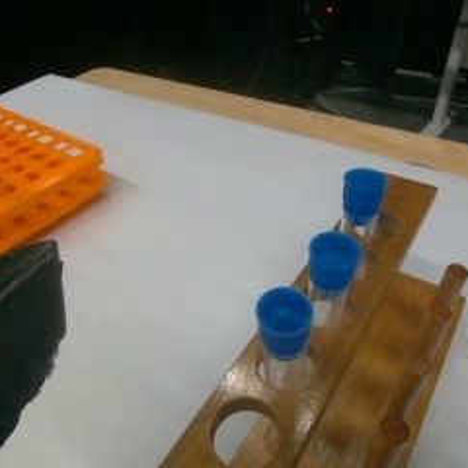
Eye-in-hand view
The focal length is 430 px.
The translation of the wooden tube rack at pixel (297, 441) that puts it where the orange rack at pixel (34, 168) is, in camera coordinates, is 178 mm left, 118 mm up and 215 mm forward.
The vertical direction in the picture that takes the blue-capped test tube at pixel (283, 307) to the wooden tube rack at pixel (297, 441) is down.
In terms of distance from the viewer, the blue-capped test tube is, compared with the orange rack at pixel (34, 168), closer.
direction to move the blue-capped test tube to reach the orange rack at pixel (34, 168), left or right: left
